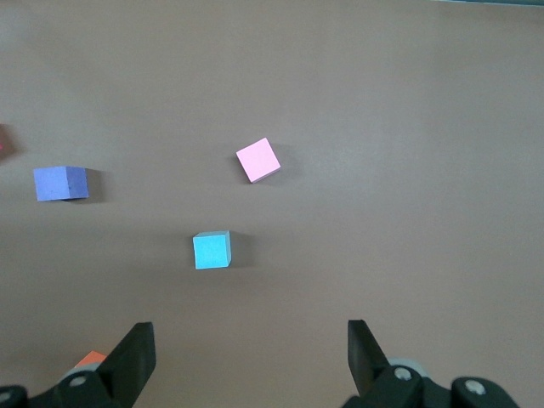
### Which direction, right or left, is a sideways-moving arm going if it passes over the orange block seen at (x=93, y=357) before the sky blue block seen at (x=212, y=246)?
right

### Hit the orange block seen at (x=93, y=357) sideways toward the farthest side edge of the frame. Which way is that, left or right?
right

